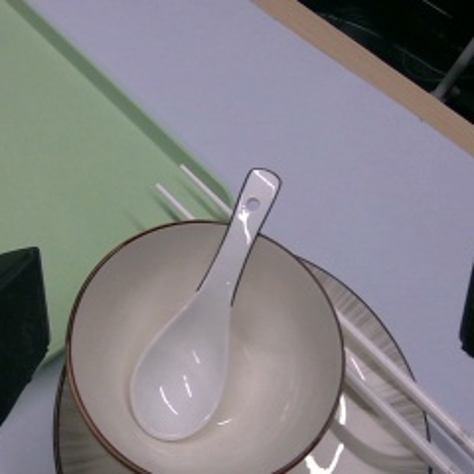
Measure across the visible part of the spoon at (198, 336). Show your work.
True size ≈ 13.4 cm
Edges: (155, 437), (268, 172)
Size in pixels = sqrt((268 - 155)^2 + (437 - 172)^2) = 288 px
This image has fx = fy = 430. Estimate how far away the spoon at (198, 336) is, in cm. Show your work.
Depth = focal length * true size / size in pixels = 430 * 13.4 / 288 = 20.0 cm
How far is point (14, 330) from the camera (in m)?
0.076
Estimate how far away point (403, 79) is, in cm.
47.3
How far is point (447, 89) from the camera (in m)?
1.510
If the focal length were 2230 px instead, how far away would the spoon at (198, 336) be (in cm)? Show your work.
Depth = focal length * true size / size in pixels = 2230 * 13.4 / 288 = 103.8 cm
